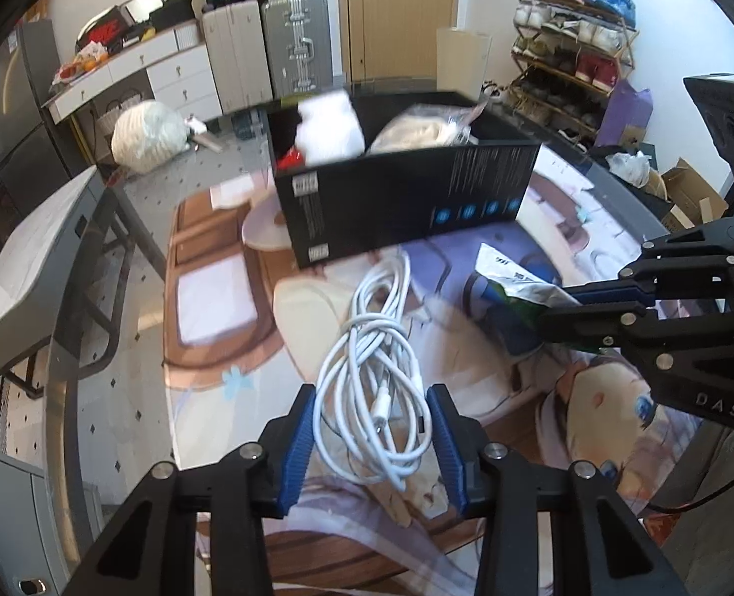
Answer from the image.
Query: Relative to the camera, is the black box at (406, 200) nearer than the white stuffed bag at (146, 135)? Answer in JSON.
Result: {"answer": true}
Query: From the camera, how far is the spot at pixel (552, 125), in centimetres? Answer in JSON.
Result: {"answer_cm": 131.6}
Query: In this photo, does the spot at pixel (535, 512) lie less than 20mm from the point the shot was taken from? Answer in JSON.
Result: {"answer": false}
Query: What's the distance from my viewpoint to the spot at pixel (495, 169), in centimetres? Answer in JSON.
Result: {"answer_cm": 17.7}
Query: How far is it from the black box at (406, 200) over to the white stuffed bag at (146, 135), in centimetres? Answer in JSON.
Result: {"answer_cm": 36.3}
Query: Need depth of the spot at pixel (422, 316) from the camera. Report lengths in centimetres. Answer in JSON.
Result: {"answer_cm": 17.5}
